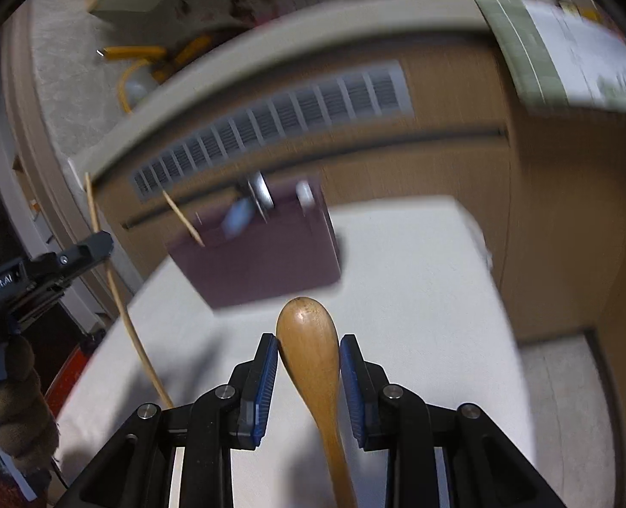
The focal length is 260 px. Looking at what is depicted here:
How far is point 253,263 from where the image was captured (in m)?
0.276

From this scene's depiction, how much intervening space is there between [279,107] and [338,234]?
0.720 ft

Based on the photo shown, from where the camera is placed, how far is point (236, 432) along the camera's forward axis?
59 millimetres

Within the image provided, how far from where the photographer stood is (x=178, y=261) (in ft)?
0.913

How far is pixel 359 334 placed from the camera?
0.780 ft

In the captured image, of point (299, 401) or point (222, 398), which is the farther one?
point (299, 401)

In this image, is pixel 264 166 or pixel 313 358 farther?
pixel 264 166

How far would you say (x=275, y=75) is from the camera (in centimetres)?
33.4

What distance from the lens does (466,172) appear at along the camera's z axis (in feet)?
1.152

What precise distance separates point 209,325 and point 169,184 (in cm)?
34.1

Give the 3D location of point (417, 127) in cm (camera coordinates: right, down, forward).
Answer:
(15.4, -19.0, 33.6)

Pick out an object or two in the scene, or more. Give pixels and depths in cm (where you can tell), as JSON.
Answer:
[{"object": "wooden spoon", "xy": [308, 326], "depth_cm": 11.9}, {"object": "chopstick", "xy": [128, 323]}, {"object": "purple organizer box", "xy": [267, 262], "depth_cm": 27.4}, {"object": "vent grille", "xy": [275, 121], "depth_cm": 37.8}]

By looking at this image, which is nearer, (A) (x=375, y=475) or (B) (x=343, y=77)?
(A) (x=375, y=475)

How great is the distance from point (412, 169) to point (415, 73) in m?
0.154

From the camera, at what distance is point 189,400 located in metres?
0.223

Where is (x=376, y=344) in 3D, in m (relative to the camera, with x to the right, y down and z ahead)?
(0.058, 0.080, 0.222)

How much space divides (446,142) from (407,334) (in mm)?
296

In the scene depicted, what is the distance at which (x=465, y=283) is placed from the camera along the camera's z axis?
0.242 metres
